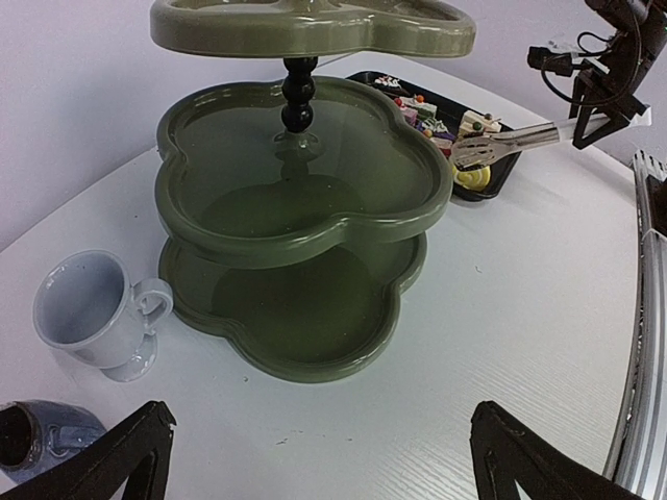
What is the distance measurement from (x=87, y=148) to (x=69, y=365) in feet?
1.01

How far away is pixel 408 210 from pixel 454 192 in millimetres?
251

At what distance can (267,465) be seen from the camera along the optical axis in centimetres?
23.5

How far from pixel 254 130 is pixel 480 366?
29.1cm

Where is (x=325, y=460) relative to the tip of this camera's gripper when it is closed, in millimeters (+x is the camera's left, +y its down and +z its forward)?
(-2, 115, 147)

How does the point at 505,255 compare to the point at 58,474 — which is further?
the point at 505,255

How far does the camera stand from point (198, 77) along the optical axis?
0.51 m

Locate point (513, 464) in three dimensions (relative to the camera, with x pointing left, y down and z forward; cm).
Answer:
(-4.7, 5.4, 6.7)

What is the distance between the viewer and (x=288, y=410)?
266mm

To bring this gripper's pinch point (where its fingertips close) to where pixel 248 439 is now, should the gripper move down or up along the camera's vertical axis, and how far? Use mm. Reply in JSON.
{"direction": "down", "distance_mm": 101}

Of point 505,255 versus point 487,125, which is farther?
point 487,125

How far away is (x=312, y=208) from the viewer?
8.91 inches

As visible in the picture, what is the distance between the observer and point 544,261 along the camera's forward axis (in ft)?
1.24

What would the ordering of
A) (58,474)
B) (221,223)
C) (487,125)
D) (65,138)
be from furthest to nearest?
(487,125) > (65,138) > (221,223) > (58,474)

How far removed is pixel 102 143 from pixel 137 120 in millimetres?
63

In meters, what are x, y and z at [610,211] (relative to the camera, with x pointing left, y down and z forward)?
(-0.474, -0.053, 0.453)

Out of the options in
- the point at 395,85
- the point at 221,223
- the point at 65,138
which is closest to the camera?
the point at 221,223

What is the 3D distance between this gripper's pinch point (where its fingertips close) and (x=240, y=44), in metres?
0.14

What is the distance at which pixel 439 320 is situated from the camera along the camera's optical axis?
32.6 centimetres

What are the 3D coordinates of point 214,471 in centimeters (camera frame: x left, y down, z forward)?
(8.5, 17.6, 22.8)

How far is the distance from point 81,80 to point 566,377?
66.4 centimetres

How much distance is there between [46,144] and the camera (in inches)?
14.16

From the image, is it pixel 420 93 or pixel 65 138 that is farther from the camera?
pixel 420 93

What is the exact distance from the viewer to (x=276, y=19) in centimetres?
11.9

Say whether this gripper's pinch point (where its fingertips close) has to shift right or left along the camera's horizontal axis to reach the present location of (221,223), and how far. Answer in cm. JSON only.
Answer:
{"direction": "left", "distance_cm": 6.2}

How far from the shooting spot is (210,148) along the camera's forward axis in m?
0.27

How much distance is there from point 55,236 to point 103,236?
80 millimetres
